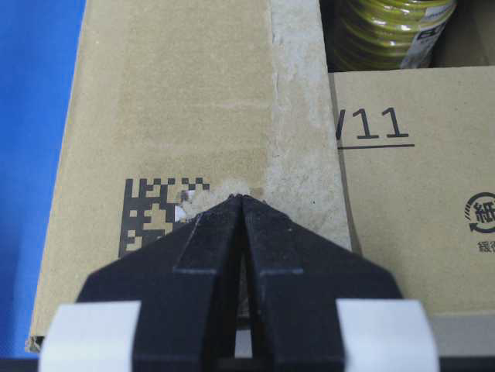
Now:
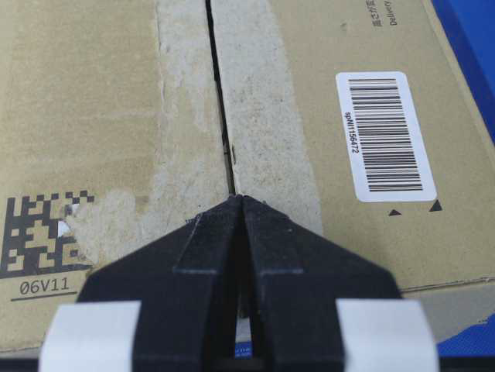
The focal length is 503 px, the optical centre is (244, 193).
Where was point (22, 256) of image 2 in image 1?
[140, 238]
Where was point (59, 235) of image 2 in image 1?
[176, 219]
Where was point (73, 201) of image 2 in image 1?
[189, 188]
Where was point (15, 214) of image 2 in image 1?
[133, 195]
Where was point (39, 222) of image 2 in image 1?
[157, 205]
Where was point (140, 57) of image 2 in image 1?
[253, 48]
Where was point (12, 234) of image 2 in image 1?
[130, 215]
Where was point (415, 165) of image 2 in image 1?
out of view
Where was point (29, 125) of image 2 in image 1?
[145, 108]
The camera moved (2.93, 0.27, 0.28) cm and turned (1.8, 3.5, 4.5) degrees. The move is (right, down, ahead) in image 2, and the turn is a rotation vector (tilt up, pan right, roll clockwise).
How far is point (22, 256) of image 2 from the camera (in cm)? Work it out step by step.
In image 1: (140, 238)
Lens distortion: small
Without the rotation = (140, 238) rotated by (-1.8, -3.5, -4.5) degrees = (112, 264)
Disparity in x = 112 − 22 = 90 px
Pixels from centre = 112 − 244 = -132 px
Depth = (focal length × move right − pixels from centre × move ahead) ÷ disparity = (503 × 2.93 − (-132) × 0.28) ÷ 90 = (1473.79 − (-36.96)) ÷ 90 = 1510.75 ÷ 90 = 16.8 cm
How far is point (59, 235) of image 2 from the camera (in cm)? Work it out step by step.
In image 1: (176, 219)
Lens distortion: small
Without the rotation = (176, 219) rotated by (-1.8, -3.5, -4.5) degrees = (147, 242)
Disparity in x = 147 − 59 = 88 px
Pixels from centre = 147 − 244 = -97 px
Depth = (focal length × move right − pixels from centre × move ahead) ÷ disparity = (503 × 2.93 − (-97) × 0.28) ÷ 88 = (1473.79 − (-27.16)) ÷ 88 = 1500.95 ÷ 88 = 17.1 cm
